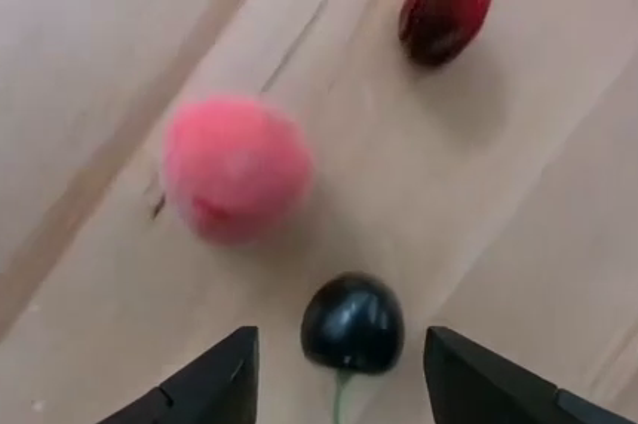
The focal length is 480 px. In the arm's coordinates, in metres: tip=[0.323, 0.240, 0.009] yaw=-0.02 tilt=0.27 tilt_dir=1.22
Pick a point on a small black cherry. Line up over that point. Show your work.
Small black cherry: pixel (352, 323)
Spot straight below the gripper: (349, 349)
Error right in the image: about 0.000 m
Error up in the image: about 0.006 m
Image right, in the arm's axes = (cos(yaw), sin(yaw)) = (cos(-0.02), sin(-0.02)) = (1.000, -0.020)
Image up, in the arm's axes = (-sin(yaw), cos(yaw)) = (0.020, 1.000)
Move = error right * image right + error up * image up = 0.000 * (1.000, -0.020) + 0.006 * (0.020, 1.000) = (0.000, 0.006) m
Goal = tip + move = (0.323, 0.240) + (0.000, 0.006) = (0.323, 0.246) m
Distance to move = sqrt(0.000^2 + 0.006^2) = 0.006 m
Already lined up (within 0.02 m)? 0.006 < 0.02, so yes
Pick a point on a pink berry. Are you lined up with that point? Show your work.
Pink berry: pixel (236, 165)
Spot straight below the gripper: (349, 349)
Error right in the image: about -0.025 m
Error up in the image: about 0.041 m
Image right, in the arm's axes = (cos(yaw), sin(yaw)) = (cos(-0.02), sin(-0.02)) = (1.000, -0.020)
Image up, in the arm's axes = (-sin(yaw), cos(yaw)) = (0.020, 1.000)
Move = error right * image right + error up * image up = -0.025 * (1.000, -0.020) + 0.041 * (0.020, 1.000) = (-0.024, 0.042) m
Goal = tip + move = (0.323, 0.240) + (-0.024, 0.042) = (0.299, 0.282) m
Distance to move = sqrt((-0.024)^2 + 0.042^2) = 0.048 m
Lined up (within 0.02 m)? 0.048 >= 0.02, so no
